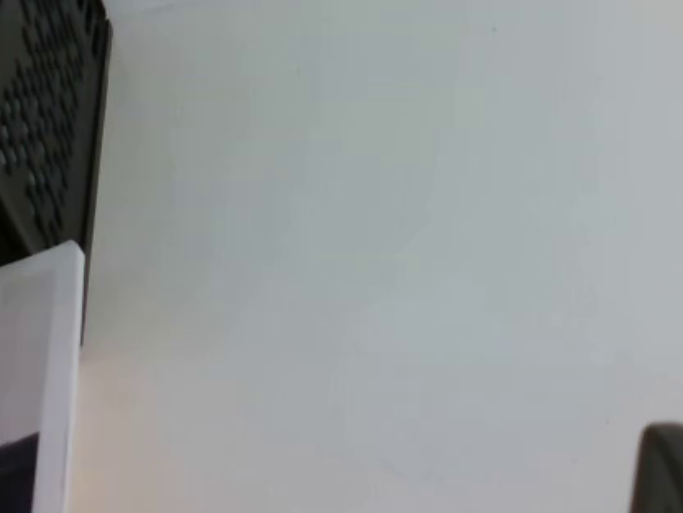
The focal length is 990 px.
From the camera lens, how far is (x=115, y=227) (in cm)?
41.7

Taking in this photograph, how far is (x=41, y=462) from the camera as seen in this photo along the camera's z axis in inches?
10.74

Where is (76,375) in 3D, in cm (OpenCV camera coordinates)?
(-8.0, 3.6, 29.8)

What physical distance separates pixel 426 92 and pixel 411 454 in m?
0.19

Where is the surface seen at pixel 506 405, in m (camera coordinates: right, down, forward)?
(0.051, 0.046, 0.312)

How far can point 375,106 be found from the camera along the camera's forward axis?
446mm

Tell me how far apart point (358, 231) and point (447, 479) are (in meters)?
0.12

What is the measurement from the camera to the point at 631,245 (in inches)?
13.83

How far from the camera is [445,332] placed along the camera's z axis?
0.34 m

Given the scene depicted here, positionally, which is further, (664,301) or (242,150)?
(242,150)

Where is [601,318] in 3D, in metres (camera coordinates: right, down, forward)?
(0.085, 0.020, 0.330)

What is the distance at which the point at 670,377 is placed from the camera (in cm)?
30.7

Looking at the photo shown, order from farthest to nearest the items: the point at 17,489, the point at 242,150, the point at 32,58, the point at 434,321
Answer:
the point at 242,150, the point at 32,58, the point at 434,321, the point at 17,489

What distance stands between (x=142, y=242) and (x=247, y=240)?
4.6 centimetres

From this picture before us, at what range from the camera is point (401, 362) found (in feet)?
1.09

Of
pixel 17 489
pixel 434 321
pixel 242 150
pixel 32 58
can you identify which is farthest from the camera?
pixel 242 150

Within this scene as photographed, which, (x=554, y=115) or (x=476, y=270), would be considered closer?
(x=476, y=270)

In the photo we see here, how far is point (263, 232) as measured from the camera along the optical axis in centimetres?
39.7

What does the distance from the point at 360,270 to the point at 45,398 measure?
128 millimetres

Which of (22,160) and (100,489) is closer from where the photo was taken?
(100,489)

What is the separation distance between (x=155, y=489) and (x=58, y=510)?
5.8cm

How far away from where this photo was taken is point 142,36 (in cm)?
53.6

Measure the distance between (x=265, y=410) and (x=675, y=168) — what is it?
0.581 feet
